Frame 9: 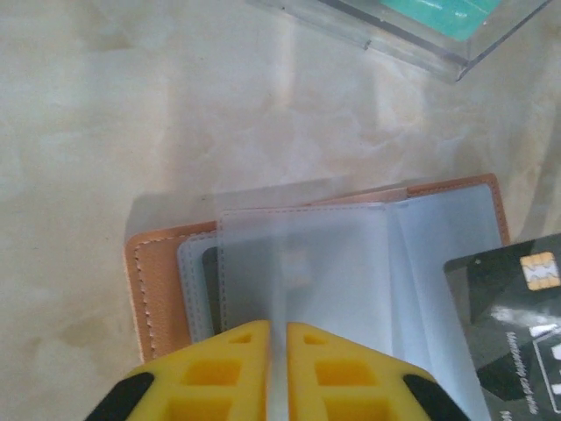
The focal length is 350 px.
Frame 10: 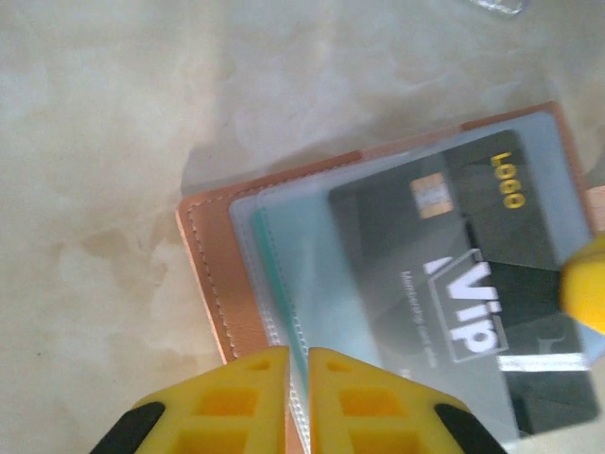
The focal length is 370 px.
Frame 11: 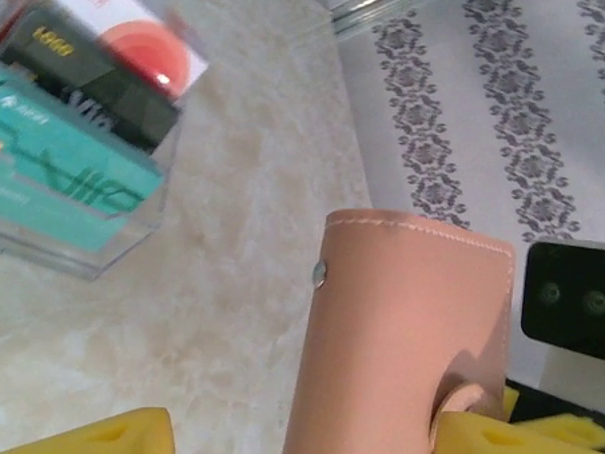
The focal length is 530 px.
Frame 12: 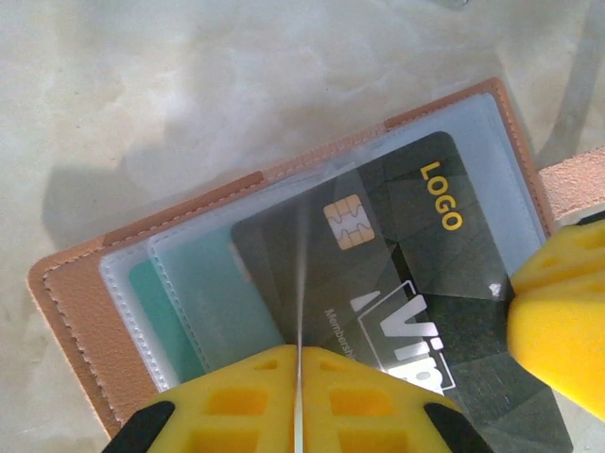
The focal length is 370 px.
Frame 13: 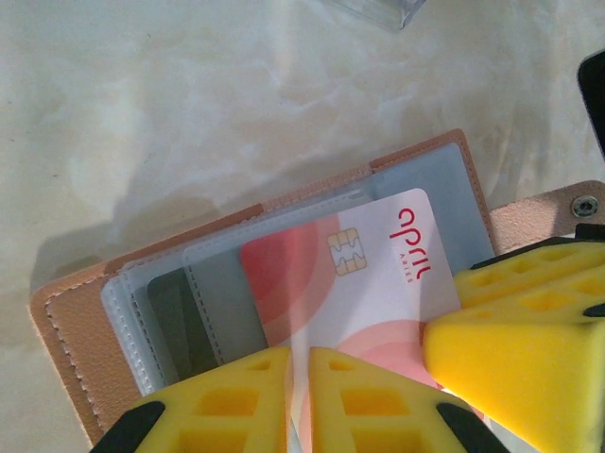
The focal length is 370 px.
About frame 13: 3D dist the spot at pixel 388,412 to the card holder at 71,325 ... 2.7 inches
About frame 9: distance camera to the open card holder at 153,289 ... 3.6 inches
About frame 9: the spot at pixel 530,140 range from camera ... 7.0 inches
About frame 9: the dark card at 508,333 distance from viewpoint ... 4.4 inches
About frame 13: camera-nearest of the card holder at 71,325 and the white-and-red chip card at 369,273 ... the card holder
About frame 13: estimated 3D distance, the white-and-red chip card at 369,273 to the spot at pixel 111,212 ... 2.6 inches
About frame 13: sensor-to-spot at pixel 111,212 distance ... 3.4 inches
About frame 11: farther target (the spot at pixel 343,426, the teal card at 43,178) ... the teal card at 43,178
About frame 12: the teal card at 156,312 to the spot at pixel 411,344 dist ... 2.5 inches
